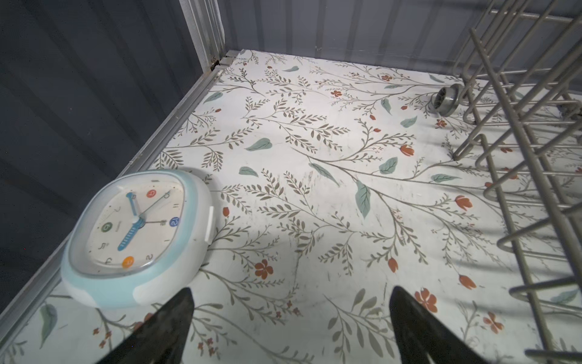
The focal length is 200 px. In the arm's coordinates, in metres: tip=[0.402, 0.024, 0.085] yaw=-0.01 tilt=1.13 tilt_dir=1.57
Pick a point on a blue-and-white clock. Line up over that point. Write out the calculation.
Blue-and-white clock: pixel (135, 233)
Going straight down, the gripper lands at: (291, 319)
Gap right in the picture: about -0.118 m
Gap up in the picture: about 0.050 m
Picture right, in the arm's axes = (cos(yaw), sin(yaw)) = (cos(-0.01), sin(-0.01)) = (1.000, -0.010)
Picture up, in the arm's axes = (-sin(yaw), cos(yaw)) = (0.010, 1.000)
Move = gap right * picture right + gap up * picture up = -0.118 * (1.000, -0.010) + 0.050 * (0.010, 1.000) = (-0.117, 0.051) m
New position = tip + move = (0.402, 0.024) + (-0.117, 0.051) = (0.285, 0.075) m
Distance to move = sqrt((-0.117)^2 + 0.051^2) = 0.128 m
Lined up to begin with (within 0.02 m)? 0.128 >= 0.02, so no
